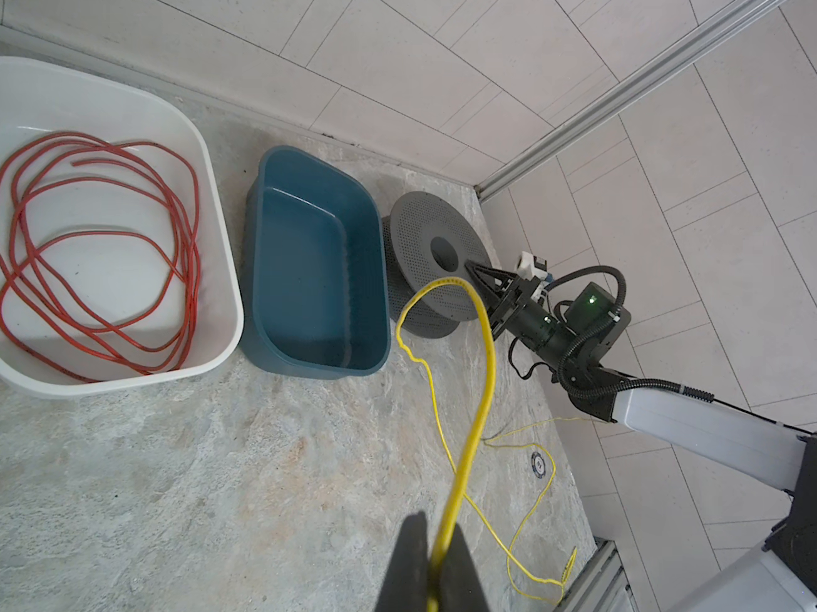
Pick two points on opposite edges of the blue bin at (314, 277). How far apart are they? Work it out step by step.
True size: about 25.2 cm
Opposite edges: (312, 156), (316, 378)
Size in pixels = sqrt((316 - 312)^2 + (378 - 156)^2) = 222 px
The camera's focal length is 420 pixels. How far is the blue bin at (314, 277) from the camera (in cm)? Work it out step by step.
Distance = focal length * true size / size in pixels = 420 * 25.2 / 222 = 47.7 cm
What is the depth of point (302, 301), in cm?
49.1
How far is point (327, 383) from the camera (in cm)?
47.9
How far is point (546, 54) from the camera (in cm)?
65.2
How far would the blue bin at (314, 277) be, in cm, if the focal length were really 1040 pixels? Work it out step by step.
Distance = focal length * true size / size in pixels = 1040 * 25.2 / 222 = 118.1 cm
